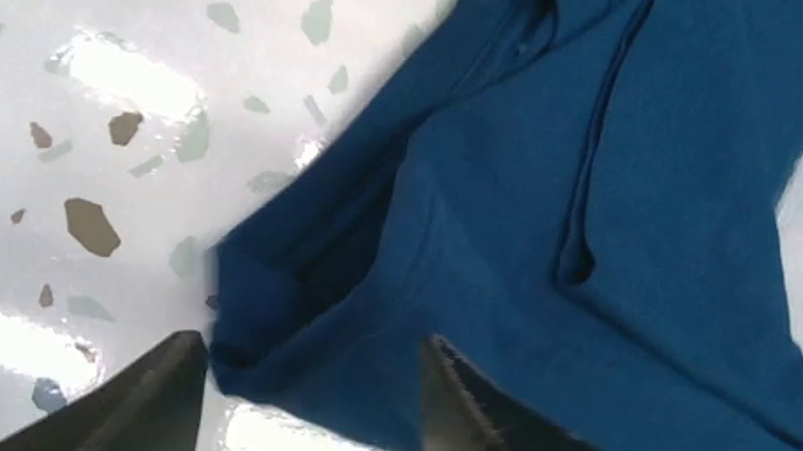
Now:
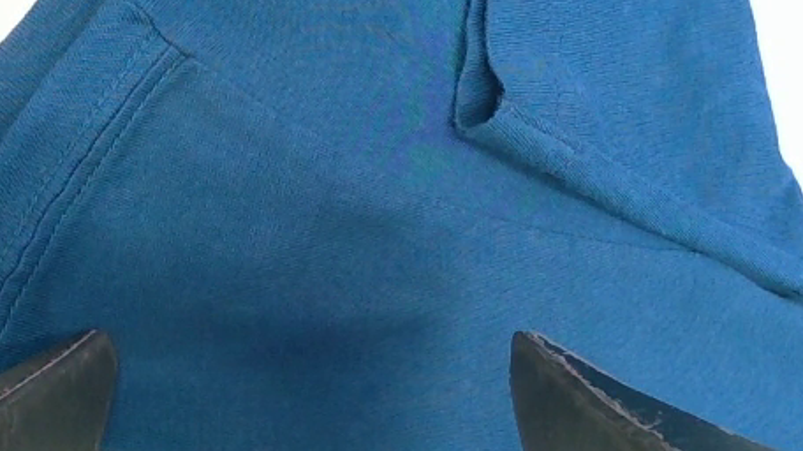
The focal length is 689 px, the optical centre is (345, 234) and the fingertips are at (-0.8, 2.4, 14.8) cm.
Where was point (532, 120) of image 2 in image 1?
[612, 287]
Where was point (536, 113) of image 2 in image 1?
[615, 282]
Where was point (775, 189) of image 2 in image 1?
[784, 361]
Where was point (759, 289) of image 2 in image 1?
[771, 436]
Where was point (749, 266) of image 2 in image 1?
[762, 417]
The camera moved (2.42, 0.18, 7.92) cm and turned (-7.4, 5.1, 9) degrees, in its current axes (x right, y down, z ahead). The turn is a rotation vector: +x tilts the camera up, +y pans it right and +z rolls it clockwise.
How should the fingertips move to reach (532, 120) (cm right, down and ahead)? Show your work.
Same point in image 1: (612, 287)
Lens distortion: small
Without the rotation = (612, 287) rotated by (7.4, -5.1, -9) degrees = (542, 161)
Shift in y = 161 − 120 = 41 px
Pixels from centre = 161 − 234 = -73 px
Depth = (focal length × move down − pixels from centre × move ahead) / shift = (689 × 0.18 − (-73) × 7.92) / 41 = (124.02 − (-578.16)) / 41 = 702.18 / 41 = 17.1 cm
Right of the camera = (x − centre x) × depth / focal length = (532 − 345) × 17.1 / 689 = 4.6 cm
Down from the camera = (y − centre y) × depth / focal length = (120 − 234) × 17.1 / 689 = -2.8 cm
From the fingertips = (right, down, depth) − fingertips = (4.6, -2.8, 17.1) − (-0.8, 2.4, 14.8) = (5.4, -5.2, 2.3) cm
Between the fingers? no
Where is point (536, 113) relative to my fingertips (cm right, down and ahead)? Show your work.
Same point in image 1: (615, 282)
Lens distortion: small
Without the rotation = (615, 282) rotated by (7.4, -5.1, -9) degrees = (544, 156)
Shift in y = 156 − 113 = 43 px
Pixels from centre = 156 − 234 = -78 px
Depth = (focal length × move down − pixels from centre × move ahead) / shift = (689 × 0.18 − (-78) × 7.92) / 43 = (124.02 − (-617.76)) / 43 = 741.78 / 43 = 17.3 cm
Right of the camera = (x − centre x) × depth / focal length = (536 − 345) × 17.3 / 689 = 4.8 cm
Down from the camera = (y − centre y) × depth / focal length = (113 − 234) × 17.3 / 689 = -3.0 cm
From the fingertips = (right, down, depth) − fingertips = (4.8, -3.0, 17.3) − (-0.8, 2.4, 14.8) = (5.6, -5.4, 2.5) cm
Between the fingers? no
